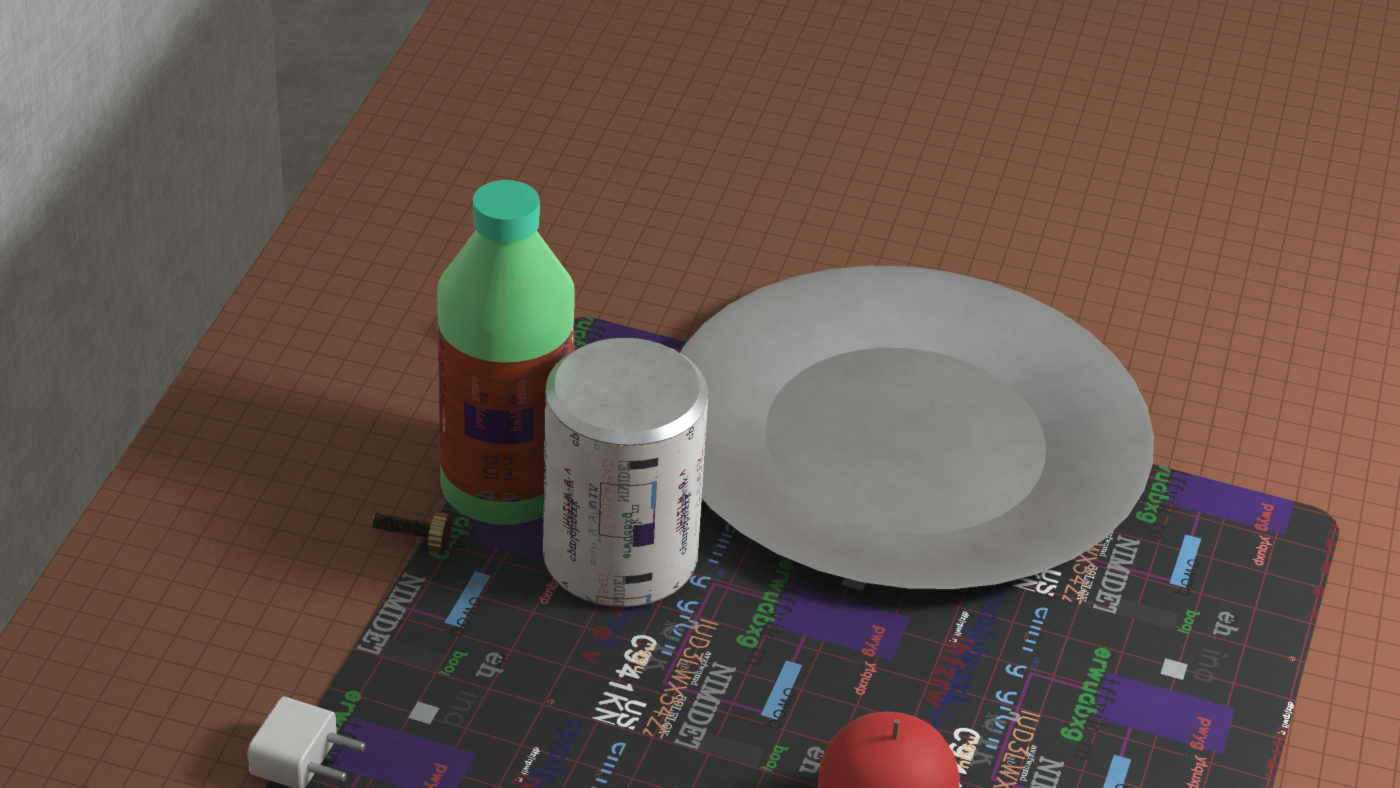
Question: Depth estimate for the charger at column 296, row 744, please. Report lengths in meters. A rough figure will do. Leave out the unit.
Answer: 1.2

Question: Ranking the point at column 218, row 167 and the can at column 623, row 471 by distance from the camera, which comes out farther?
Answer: point at column 218, row 167

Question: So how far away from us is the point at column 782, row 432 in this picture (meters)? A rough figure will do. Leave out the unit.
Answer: 1.4

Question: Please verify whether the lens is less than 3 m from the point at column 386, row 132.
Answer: Yes

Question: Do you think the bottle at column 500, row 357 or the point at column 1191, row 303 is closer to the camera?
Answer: bottle at column 500, row 357

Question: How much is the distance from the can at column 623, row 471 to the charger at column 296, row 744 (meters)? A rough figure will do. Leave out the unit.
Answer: 0.2

